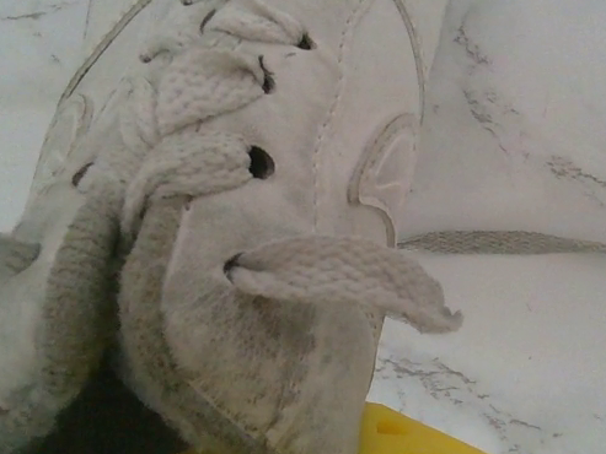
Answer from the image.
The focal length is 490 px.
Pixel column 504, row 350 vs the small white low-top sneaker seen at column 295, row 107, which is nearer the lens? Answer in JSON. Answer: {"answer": "small white low-top sneaker seen at column 295, row 107"}
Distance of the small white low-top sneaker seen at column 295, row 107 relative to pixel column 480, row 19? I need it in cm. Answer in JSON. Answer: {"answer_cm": 11.3}
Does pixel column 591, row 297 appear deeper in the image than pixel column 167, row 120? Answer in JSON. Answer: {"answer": true}
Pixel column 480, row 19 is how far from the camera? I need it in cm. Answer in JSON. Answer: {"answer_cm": 15.6}
